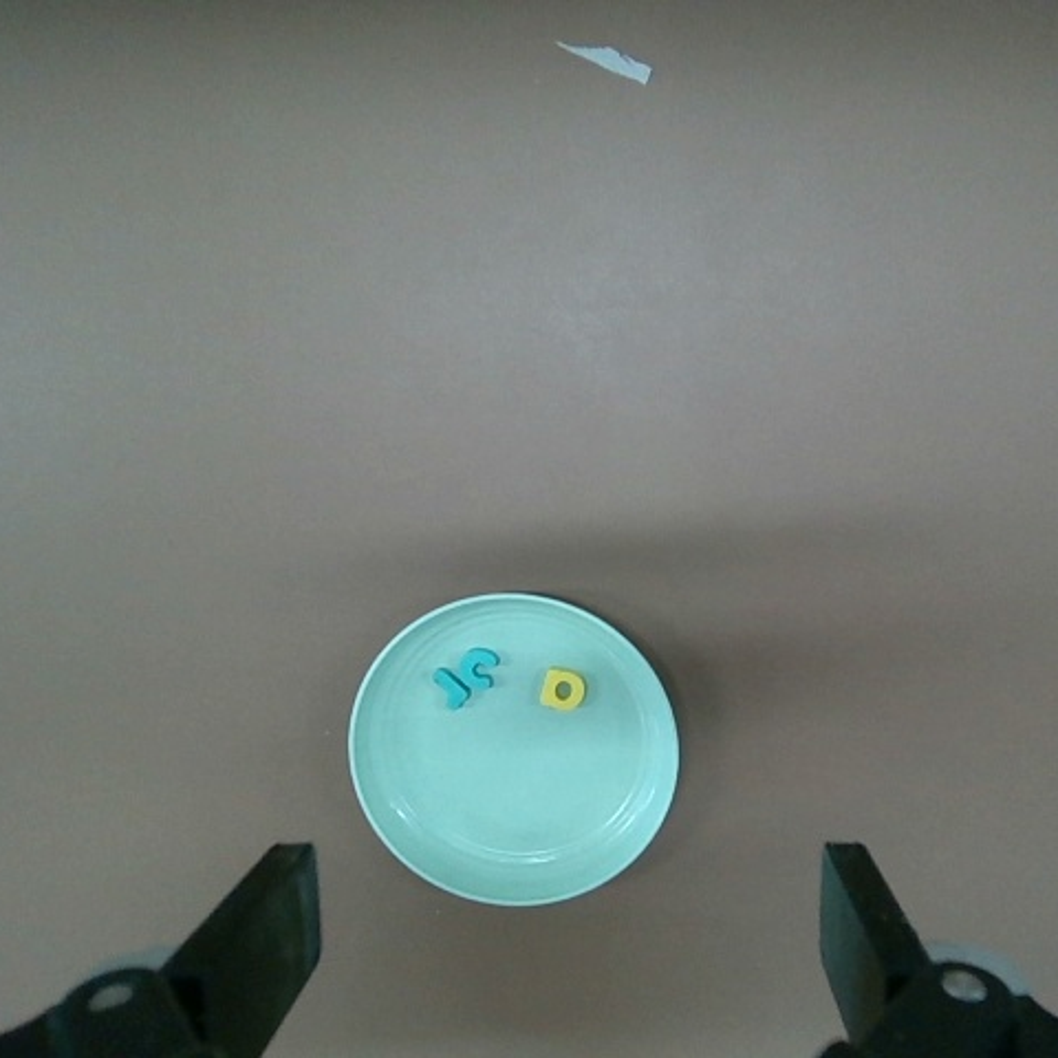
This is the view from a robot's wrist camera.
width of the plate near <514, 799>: 8 inches.
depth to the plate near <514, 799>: 21 inches.
